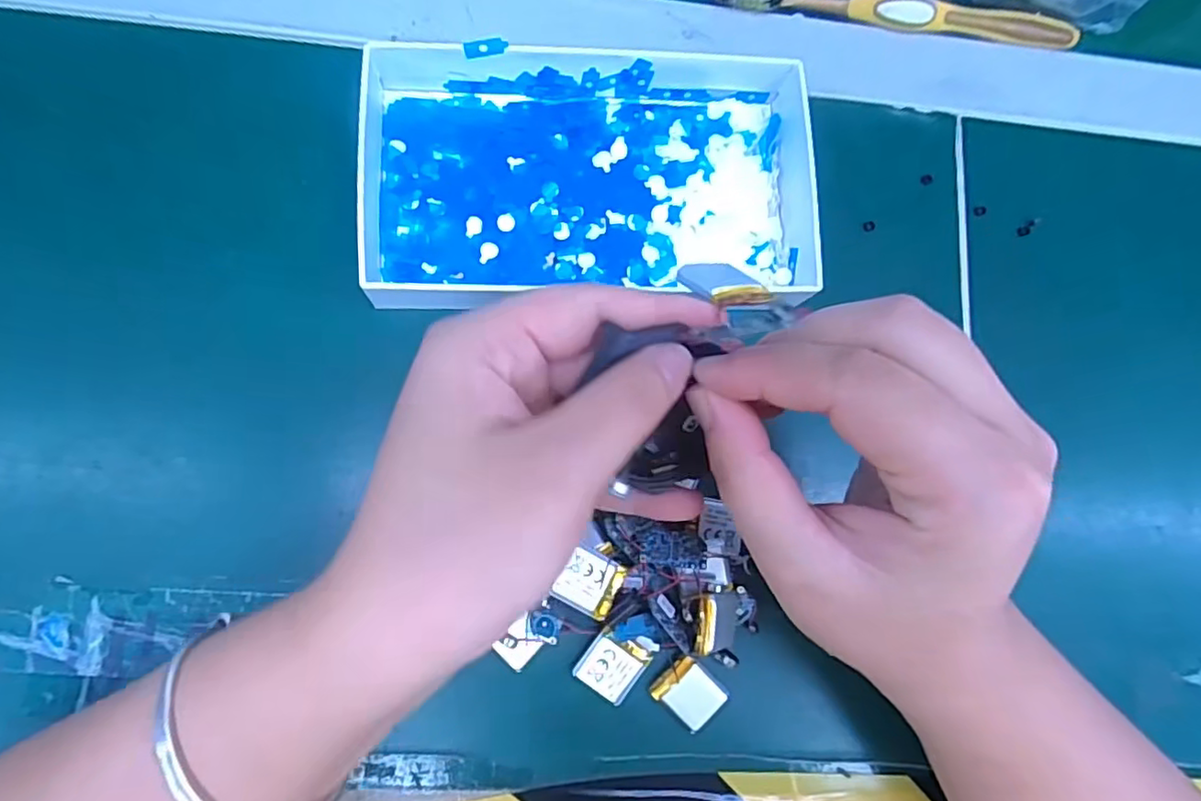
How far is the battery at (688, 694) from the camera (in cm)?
23.2
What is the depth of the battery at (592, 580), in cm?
22.3
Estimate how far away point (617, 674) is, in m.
0.228
